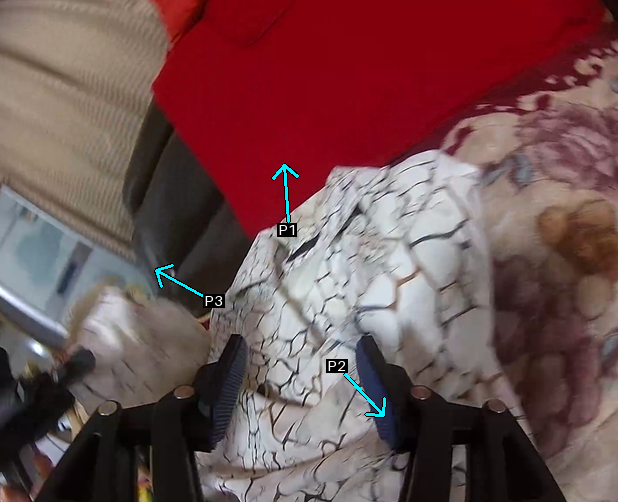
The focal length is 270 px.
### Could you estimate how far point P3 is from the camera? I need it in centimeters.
92.6 cm

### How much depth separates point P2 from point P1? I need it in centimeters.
33.5 cm

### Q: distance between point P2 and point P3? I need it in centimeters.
105.7 cm

